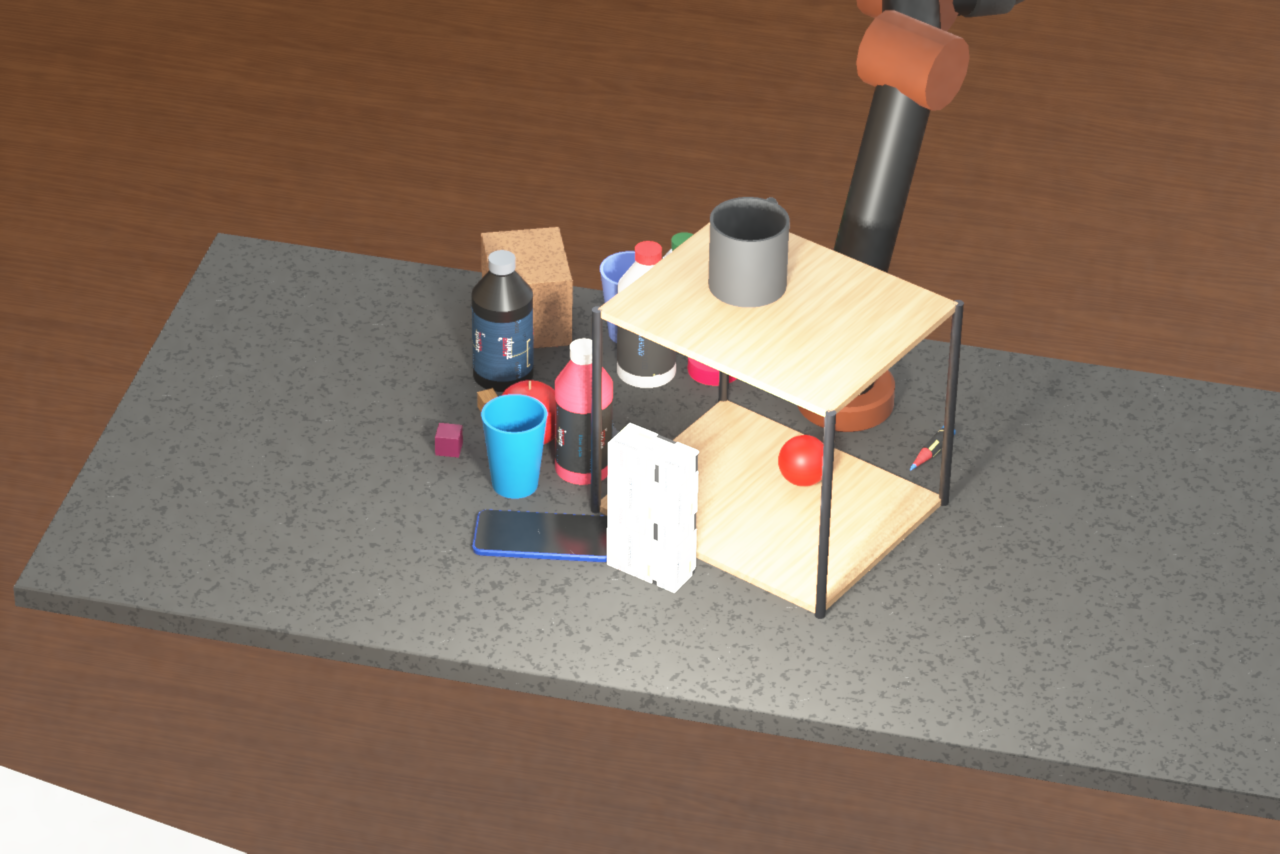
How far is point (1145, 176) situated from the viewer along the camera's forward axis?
21.019 ft

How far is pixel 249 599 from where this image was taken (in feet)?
13.89

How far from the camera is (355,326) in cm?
462.9

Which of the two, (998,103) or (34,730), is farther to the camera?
(998,103)

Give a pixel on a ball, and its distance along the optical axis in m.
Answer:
(801, 460), 4.349 m

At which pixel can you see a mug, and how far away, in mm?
(748, 251), 4161 mm

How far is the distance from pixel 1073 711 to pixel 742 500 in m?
0.47

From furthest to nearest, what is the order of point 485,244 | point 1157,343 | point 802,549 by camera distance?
point 1157,343
point 485,244
point 802,549

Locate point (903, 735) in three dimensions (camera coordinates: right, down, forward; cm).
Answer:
(27.0, 31.6, 407.6)

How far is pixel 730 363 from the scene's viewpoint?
4.13 metres

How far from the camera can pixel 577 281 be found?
6.16 m

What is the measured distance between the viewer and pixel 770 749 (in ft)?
17.40

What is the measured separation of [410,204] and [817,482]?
2.06 metres

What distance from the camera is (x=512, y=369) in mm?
4515

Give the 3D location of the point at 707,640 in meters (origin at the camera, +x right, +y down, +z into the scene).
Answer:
(0.071, 0.225, 4.190)

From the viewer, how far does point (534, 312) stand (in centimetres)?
456.8

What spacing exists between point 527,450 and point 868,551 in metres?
0.39

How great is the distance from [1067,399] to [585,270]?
1753 mm

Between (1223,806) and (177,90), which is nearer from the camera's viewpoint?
(1223,806)
